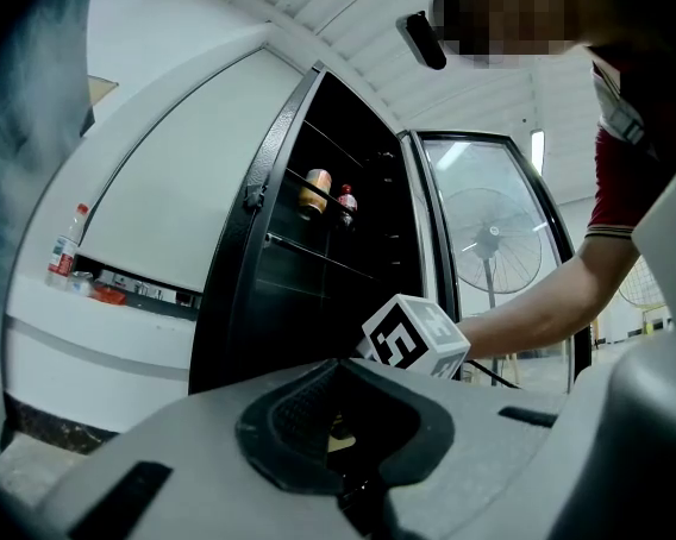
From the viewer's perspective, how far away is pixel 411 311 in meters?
0.145

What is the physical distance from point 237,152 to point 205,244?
1.622 feet

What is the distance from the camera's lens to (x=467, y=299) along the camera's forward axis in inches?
14.47

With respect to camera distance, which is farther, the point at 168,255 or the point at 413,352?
the point at 168,255

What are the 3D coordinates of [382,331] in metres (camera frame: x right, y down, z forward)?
(0.042, 0.058, 0.163)

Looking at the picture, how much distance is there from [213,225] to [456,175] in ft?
2.753

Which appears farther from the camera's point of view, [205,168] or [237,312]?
[205,168]

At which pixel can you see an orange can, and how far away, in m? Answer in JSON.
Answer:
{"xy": [317, 192], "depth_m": 0.310}

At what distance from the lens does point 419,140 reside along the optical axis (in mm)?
465

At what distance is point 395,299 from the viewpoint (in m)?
0.159

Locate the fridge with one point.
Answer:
(310, 277)

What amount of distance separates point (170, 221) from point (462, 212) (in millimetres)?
917

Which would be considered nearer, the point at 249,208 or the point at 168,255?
the point at 249,208

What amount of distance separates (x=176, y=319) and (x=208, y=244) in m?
0.302

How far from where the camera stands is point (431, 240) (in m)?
0.382

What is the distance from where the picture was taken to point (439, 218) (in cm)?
37.2

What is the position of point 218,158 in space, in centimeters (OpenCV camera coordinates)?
(-53.0, -50.0, 63.7)

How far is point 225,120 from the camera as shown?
26.49 inches

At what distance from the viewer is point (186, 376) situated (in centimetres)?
31.4

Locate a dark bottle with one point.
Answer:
(346, 203)
